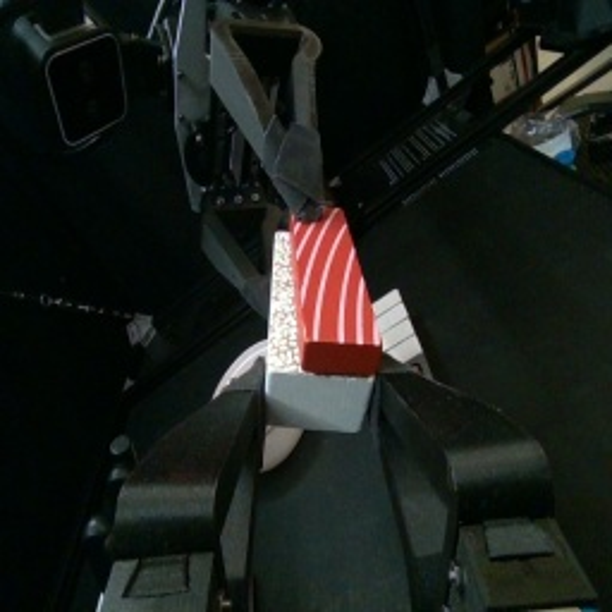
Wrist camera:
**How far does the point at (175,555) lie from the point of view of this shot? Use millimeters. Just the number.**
69

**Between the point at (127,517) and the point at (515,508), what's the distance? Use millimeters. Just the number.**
74

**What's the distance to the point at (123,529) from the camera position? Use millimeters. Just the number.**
69

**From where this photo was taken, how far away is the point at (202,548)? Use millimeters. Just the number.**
69

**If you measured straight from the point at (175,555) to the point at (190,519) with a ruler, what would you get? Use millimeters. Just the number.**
6

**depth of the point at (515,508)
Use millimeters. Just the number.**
72

